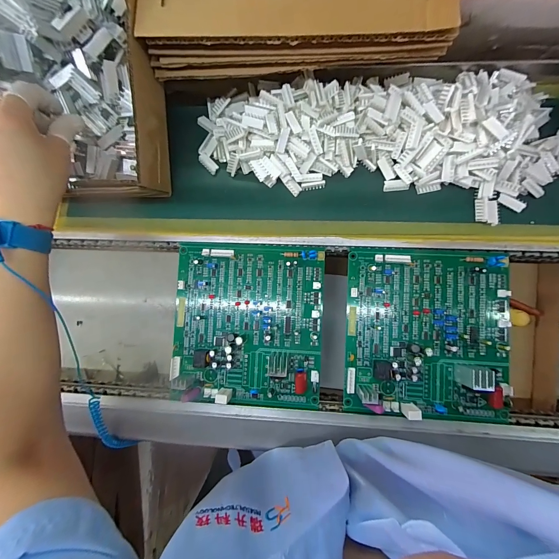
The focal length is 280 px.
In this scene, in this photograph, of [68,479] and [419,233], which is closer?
[68,479]

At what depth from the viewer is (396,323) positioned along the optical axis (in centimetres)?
32.7

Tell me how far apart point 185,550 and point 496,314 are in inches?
14.25

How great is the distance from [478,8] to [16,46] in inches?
18.83

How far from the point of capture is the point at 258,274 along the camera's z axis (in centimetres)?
34.3

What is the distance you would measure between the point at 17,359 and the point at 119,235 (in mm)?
171

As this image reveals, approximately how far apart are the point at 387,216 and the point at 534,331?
291mm

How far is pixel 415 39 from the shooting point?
24.6 centimetres

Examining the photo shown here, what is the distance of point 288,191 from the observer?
1.117 feet

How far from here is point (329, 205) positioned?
345 mm

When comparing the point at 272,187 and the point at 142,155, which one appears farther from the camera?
the point at 272,187

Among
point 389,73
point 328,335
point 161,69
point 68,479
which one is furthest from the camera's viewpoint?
point 328,335

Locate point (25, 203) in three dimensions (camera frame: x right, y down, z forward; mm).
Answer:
(-223, -67, 249)

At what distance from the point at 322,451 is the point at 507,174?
1.126 ft

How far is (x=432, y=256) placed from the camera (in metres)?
0.329

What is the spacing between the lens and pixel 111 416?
1.077 feet

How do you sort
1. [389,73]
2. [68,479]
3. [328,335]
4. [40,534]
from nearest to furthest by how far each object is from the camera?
[40,534], [68,479], [389,73], [328,335]

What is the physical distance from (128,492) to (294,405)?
464mm

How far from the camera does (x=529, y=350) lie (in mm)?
413

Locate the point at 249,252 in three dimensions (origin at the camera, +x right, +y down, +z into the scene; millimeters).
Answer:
(-37, -34, 346)

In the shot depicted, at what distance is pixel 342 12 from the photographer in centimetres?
25.1

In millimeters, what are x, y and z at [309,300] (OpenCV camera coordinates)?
(36, 25, 336)

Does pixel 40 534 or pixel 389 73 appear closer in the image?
pixel 40 534
